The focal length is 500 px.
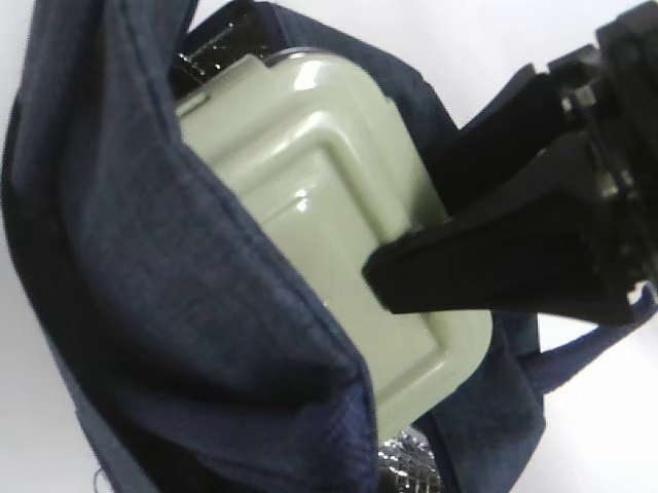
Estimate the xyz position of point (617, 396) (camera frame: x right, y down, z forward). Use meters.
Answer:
(0.214, 0.124, 0.379)

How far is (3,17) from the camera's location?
0.300m

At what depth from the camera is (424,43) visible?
1.336 feet

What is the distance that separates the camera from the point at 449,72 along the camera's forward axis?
0.408m

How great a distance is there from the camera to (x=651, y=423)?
1.257 ft

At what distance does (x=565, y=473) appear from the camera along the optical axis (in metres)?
0.344

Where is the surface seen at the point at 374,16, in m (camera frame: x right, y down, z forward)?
(0.036, -0.167, 0.398)

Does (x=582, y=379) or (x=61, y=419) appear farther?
(x=582, y=379)

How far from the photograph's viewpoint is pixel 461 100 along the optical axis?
404 mm

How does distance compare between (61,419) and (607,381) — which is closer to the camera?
(61,419)

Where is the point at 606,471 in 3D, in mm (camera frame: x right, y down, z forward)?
(194, 169, 356)

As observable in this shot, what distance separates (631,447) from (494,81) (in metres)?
0.298

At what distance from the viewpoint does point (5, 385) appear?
25.1 cm

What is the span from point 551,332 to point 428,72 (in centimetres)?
22.0

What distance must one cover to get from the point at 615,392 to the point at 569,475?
0.250ft

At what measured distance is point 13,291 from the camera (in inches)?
10.36

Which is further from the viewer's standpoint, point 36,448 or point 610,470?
point 610,470

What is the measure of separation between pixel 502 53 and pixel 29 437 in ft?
1.412

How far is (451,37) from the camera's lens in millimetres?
421

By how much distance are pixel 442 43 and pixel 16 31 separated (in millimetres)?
301

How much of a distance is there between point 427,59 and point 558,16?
6.62 inches
